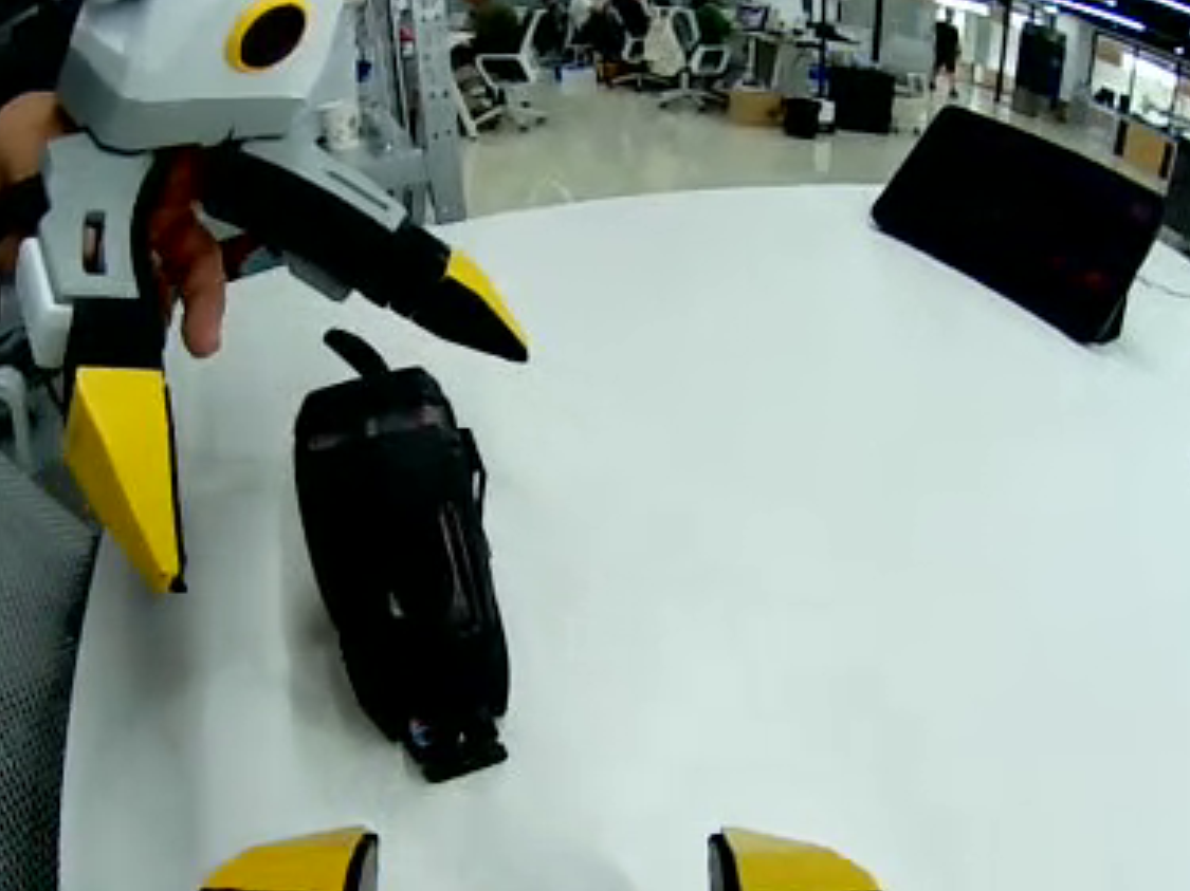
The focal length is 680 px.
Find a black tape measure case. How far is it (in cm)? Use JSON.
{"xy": [391, 480], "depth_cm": 15.7}
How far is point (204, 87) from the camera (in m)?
0.145
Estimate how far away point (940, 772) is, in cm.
16.1
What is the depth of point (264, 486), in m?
0.279
